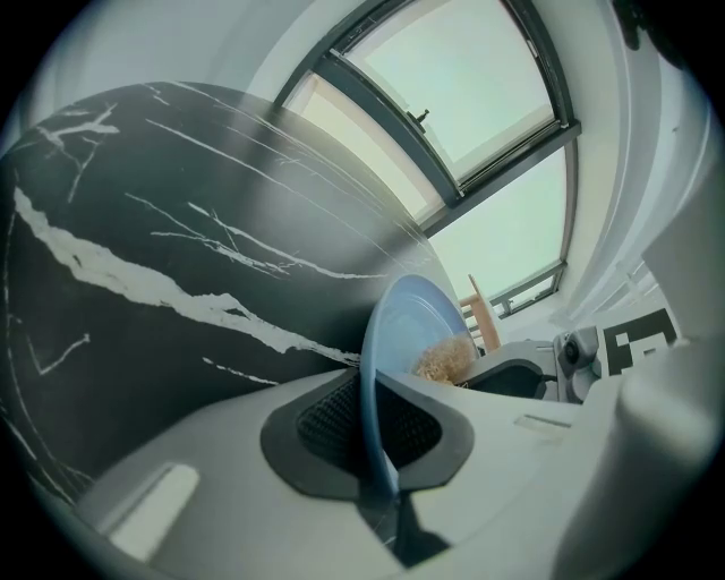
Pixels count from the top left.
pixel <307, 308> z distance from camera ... 113mm
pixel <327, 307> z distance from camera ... 126mm
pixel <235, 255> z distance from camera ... 92mm
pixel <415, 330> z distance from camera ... 171mm
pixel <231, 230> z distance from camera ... 96mm
